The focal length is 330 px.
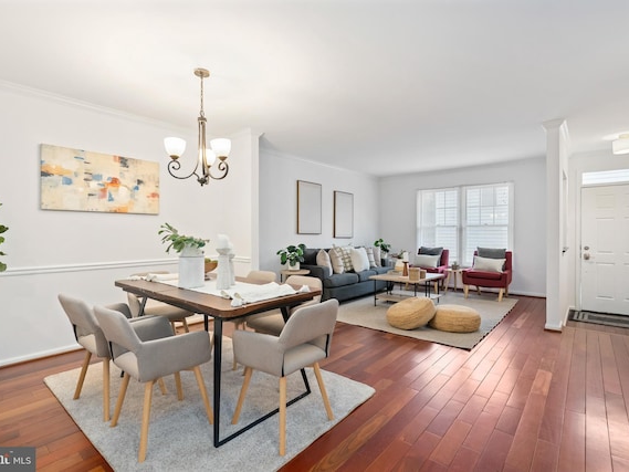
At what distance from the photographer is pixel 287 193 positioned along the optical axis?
599 centimetres

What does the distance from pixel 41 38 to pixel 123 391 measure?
2463mm

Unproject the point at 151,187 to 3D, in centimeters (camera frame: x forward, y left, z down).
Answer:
(393, 195, -58)

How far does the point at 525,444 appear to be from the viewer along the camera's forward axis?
1941mm

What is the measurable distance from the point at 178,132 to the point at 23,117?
1.53 m

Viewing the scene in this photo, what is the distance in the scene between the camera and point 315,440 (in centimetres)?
195

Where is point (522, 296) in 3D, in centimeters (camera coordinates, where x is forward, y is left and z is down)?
(632, -398, 116)

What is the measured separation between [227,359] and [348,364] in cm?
118

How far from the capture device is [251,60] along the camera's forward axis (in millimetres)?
2589

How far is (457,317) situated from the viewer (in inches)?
159

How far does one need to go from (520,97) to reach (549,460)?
3.14 meters

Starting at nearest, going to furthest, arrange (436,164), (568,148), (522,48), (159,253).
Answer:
1. (522,48)
2. (159,253)
3. (568,148)
4. (436,164)

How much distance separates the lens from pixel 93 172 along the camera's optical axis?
3.46m

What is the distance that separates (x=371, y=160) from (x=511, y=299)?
365 cm

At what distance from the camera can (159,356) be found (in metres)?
1.81

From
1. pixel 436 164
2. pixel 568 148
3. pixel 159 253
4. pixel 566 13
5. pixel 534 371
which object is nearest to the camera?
pixel 566 13

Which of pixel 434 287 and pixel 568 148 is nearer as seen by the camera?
pixel 568 148

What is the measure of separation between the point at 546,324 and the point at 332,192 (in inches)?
168

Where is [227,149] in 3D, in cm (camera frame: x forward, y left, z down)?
(277, 74, -73)

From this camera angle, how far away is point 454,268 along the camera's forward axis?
6.54 m

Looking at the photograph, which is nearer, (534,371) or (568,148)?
(534,371)

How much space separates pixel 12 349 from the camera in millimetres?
3018

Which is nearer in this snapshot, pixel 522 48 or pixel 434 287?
pixel 522 48
